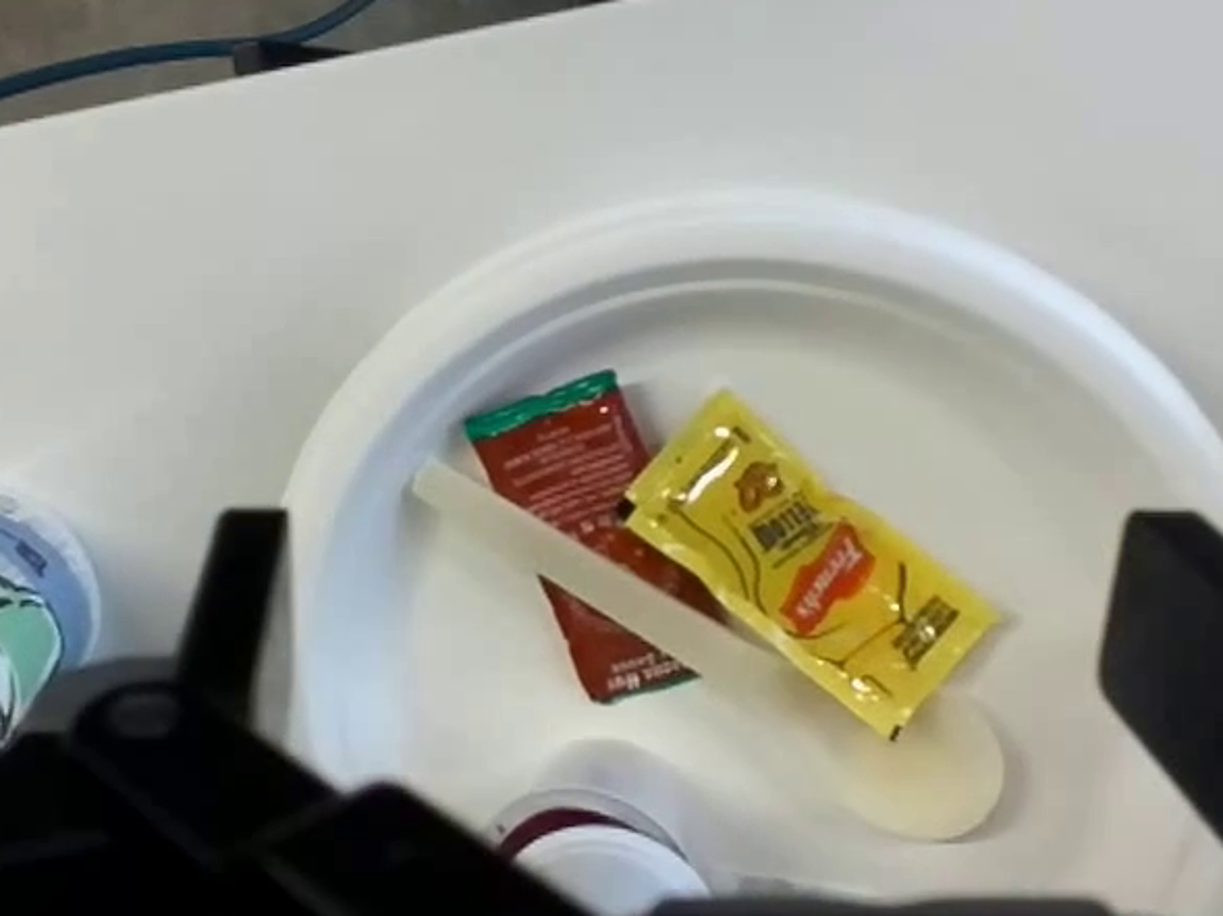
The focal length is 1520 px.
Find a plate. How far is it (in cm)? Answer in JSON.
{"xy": [958, 387], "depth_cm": 32.6}
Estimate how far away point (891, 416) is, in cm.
33.4
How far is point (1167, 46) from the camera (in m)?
0.309
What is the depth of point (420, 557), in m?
0.366
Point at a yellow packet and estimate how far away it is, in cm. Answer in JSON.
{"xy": [802, 559], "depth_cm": 33.5}
